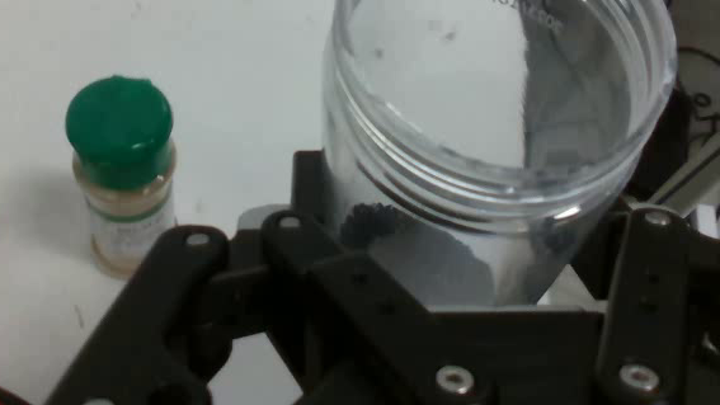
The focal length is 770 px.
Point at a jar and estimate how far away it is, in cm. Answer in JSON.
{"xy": [120, 117], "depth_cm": 26.5}
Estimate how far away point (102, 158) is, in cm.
25.8
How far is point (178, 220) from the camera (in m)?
0.355
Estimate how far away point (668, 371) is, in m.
0.097
